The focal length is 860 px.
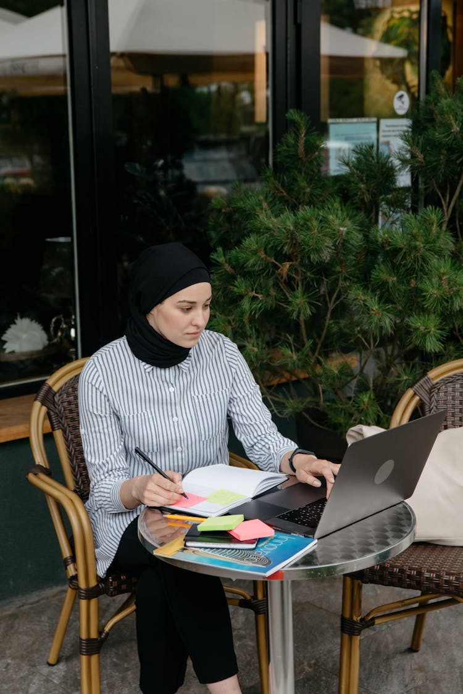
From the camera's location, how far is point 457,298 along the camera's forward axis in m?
2.66

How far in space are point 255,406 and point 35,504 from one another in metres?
1.18

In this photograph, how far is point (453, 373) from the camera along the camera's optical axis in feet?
9.09

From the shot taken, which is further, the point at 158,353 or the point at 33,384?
the point at 33,384

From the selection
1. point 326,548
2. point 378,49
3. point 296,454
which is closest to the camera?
point 326,548

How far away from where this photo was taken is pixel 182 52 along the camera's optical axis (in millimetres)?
3738

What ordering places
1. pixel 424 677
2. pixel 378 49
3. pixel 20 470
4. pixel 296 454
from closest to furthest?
pixel 296 454 < pixel 424 677 < pixel 20 470 < pixel 378 49

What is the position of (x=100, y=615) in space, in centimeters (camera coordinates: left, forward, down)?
(48, 318, 99)

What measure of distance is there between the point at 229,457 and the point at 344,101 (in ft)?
7.35

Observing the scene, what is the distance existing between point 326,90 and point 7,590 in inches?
104

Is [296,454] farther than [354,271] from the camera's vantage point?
No

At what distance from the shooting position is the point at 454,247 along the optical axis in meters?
3.14

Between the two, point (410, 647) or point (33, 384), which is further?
point (33, 384)

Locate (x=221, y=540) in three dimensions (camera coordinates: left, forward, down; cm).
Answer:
(2, 177, 40)

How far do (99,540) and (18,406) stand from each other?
1156 mm

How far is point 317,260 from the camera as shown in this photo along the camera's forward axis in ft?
9.21

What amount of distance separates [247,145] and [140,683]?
8.49 ft

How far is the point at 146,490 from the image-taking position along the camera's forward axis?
6.39 ft

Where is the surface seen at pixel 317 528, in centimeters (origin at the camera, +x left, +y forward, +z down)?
(-18, 182, 38)

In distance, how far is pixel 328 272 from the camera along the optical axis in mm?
2984

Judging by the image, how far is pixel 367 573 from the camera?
2232mm

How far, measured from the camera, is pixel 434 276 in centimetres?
267

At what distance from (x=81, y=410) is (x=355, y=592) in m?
0.89
